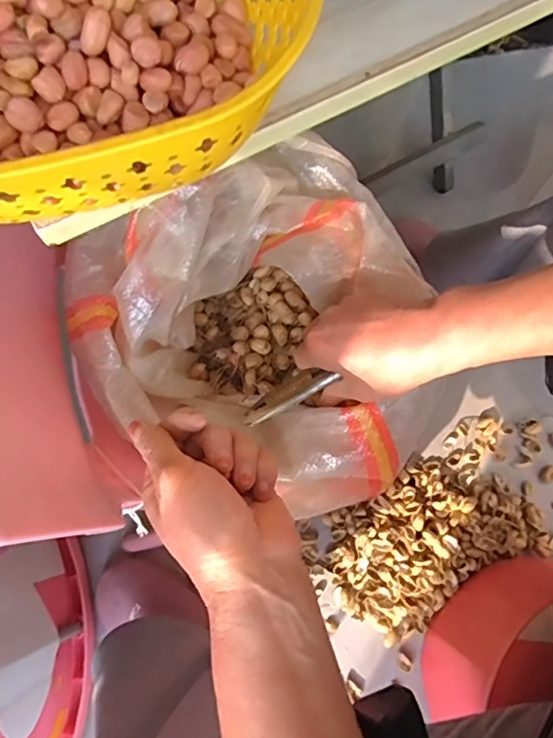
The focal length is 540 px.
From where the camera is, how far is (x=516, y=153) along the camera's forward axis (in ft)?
3.651

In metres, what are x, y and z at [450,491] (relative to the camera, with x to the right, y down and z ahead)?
(0.233, 0.163, 0.716)

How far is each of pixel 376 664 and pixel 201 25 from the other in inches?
27.47

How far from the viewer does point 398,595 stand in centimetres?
68.0

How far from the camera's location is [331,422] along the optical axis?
410 mm

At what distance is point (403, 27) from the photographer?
0.284 meters

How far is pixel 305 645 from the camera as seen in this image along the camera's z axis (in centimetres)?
25.9

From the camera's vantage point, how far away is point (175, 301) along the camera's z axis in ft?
1.196

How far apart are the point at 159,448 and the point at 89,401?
0.526 ft

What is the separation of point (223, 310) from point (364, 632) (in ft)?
1.524

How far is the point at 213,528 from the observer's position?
0.267 meters

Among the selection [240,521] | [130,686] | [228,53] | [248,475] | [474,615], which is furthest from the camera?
[474,615]

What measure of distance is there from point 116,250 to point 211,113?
228 millimetres

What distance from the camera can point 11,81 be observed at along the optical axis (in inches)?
8.45

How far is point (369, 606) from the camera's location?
2.256 feet

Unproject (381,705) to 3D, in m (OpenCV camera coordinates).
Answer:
(0.056, 0.182, 0.290)

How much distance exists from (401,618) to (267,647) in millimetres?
495

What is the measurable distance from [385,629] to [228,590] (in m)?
0.506

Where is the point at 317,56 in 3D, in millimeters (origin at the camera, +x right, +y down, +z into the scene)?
(21, -160, 274)

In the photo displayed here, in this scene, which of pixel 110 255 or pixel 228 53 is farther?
pixel 110 255

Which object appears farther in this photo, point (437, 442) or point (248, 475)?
point (437, 442)

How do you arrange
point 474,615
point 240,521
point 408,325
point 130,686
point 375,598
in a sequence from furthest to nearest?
point 375,598
point 474,615
point 130,686
point 408,325
point 240,521

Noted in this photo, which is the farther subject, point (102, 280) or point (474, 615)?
point (474, 615)
